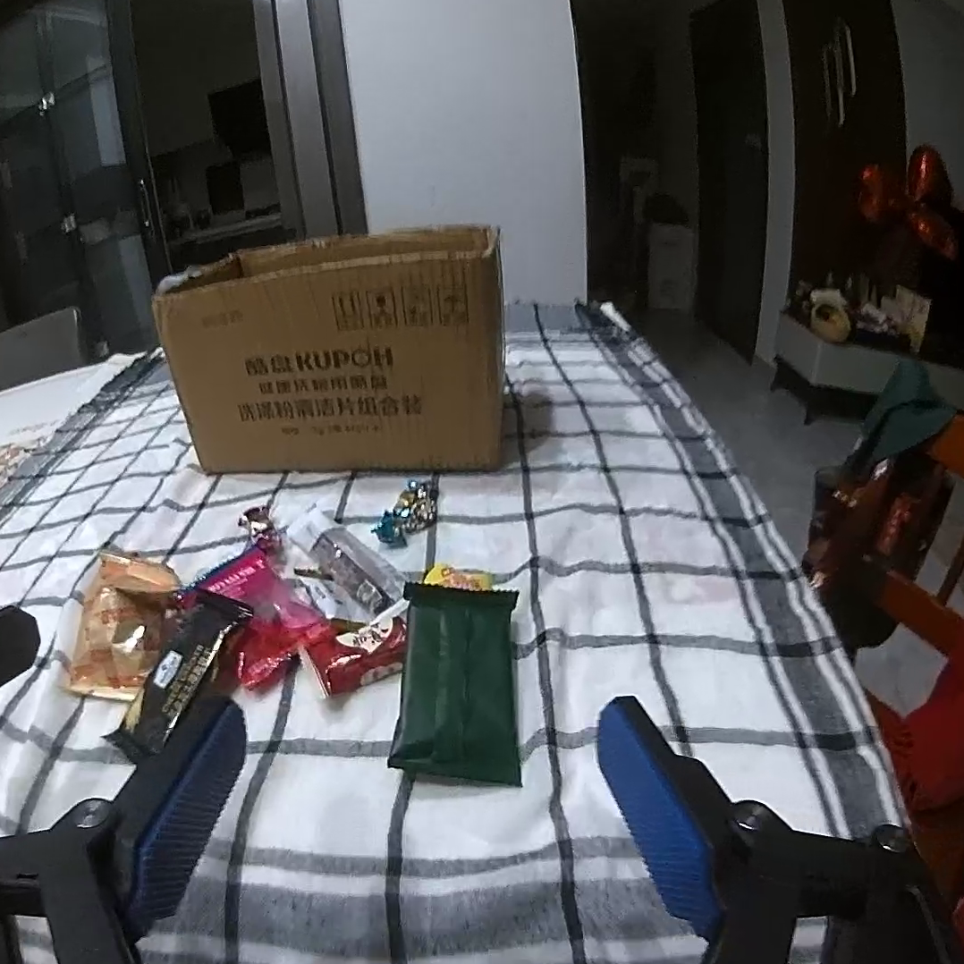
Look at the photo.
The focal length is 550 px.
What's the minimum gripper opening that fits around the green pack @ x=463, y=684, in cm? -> Just about 4.8 centimetres.
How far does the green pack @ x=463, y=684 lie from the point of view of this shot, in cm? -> It's roughly 22.0 centimetres from the lens.
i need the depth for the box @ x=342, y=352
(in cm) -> Looks like 32.8 centimetres.
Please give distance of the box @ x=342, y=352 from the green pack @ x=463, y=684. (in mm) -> Around 219 millimetres, point to point.
